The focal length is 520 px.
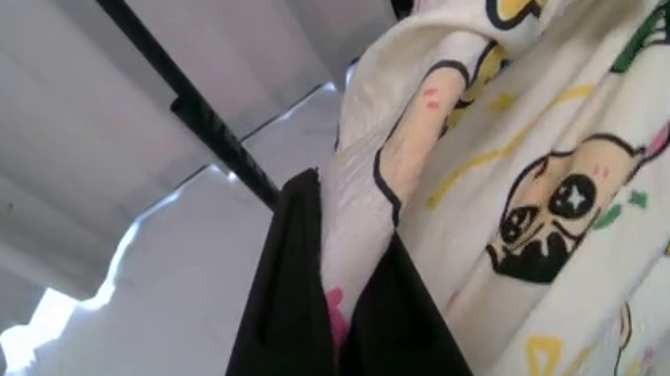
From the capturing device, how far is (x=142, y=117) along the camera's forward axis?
1.341 meters

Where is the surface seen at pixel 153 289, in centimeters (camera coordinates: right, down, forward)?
(-51.2, 28.7, 141.3)

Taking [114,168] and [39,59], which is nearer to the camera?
[39,59]

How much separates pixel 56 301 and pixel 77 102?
66.6 cm

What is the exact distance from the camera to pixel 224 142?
620 mm

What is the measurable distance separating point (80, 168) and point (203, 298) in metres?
0.485

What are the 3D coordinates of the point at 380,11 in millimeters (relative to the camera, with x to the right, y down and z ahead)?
(126, -508, 1535)

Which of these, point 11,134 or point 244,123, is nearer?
point 11,134

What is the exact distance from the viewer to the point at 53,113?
47.32 inches

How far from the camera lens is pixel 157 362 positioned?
127.8 cm

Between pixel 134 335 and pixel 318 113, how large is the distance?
82.1cm

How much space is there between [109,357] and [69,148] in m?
0.572

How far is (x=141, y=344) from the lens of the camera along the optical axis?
4.347 ft

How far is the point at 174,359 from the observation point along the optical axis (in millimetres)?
1264

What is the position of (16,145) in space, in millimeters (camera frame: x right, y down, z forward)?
(-771, -103, 1182)

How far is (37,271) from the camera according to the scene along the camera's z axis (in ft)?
4.280

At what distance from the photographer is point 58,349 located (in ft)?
4.640

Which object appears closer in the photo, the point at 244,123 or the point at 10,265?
the point at 10,265

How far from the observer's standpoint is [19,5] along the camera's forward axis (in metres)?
1.025

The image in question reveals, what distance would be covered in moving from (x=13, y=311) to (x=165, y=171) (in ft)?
1.908

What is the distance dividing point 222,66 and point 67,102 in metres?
0.428
